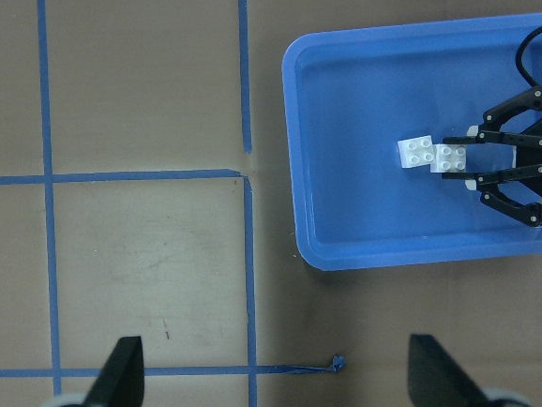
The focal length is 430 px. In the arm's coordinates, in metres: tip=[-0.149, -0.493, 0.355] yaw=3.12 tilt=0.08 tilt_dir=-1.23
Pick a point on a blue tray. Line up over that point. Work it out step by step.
Blue tray: pixel (366, 88)
Going straight down, the gripper lands at: (263, 221)
Error right in the image ≈ 0.122 m
Error up in the image ≈ 0.157 m
Image right, in the arm's axes = (cos(yaw), sin(yaw)) = (cos(3.12), sin(3.12)) = (-1.000, 0.022)
Image up, in the arm's axes = (-sin(yaw), cos(yaw)) = (-0.022, -1.000)
Move = error right * image right + error up * image up = 0.122 * (-1.000, 0.022) + 0.157 * (-0.022, -1.000) = (-0.125, -0.154) m
New position = tip + move = (-0.149, -0.493) + (-0.125, -0.154) = (-0.274, -0.647) m
Length of the move = sqrt((-0.125)^2 + (-0.154)^2) = 0.198 m
Already lined up (within 0.02 m)? 0.198 >= 0.02, so no
